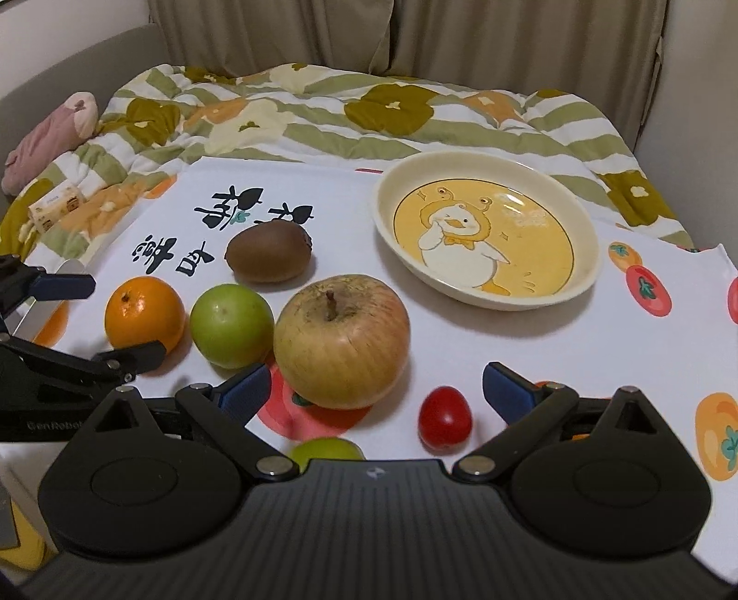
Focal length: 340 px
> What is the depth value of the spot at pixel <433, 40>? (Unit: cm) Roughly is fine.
101 centimetres, roughly.
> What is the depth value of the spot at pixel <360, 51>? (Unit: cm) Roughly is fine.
100 centimetres, roughly.
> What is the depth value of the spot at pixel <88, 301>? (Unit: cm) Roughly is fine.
23 centimetres, roughly.
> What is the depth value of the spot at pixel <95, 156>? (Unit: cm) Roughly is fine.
68 centimetres, roughly.
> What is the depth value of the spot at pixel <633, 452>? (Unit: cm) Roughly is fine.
5 centimetres, roughly.
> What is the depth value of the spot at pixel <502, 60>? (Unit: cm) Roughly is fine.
101 centimetres, roughly.
